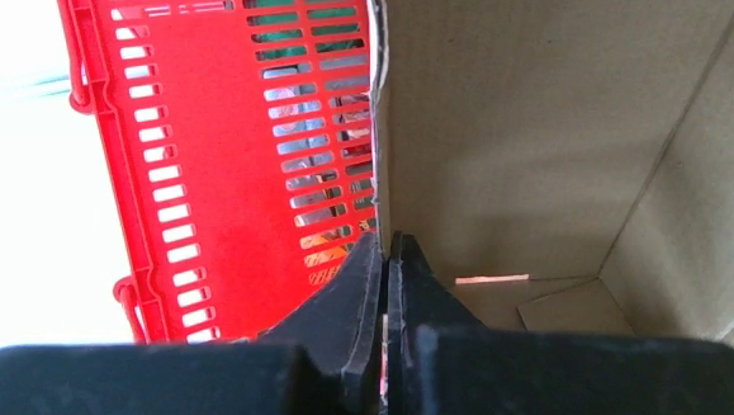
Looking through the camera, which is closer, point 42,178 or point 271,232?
point 271,232

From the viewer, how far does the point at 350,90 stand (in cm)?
45.8

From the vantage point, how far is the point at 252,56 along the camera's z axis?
438mm

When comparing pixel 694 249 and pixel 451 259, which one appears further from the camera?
pixel 451 259

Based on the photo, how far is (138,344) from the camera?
3.6cm

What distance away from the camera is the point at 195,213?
1.368 ft

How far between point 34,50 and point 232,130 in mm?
479

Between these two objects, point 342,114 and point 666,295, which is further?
point 342,114

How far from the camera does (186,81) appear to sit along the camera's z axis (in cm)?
42.1

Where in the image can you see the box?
(563,74)

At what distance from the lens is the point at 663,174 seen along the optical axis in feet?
0.577

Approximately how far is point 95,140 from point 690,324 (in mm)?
804

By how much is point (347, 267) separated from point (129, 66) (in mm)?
362

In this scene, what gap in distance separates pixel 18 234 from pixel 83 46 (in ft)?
1.570

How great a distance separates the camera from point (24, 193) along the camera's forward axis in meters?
0.771

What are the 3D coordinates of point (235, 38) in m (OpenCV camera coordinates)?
(-0.105, -0.136, 0.434)

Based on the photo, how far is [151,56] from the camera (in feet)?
1.358

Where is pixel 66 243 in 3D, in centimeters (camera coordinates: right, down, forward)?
(-41.7, 4.9, 76.8)
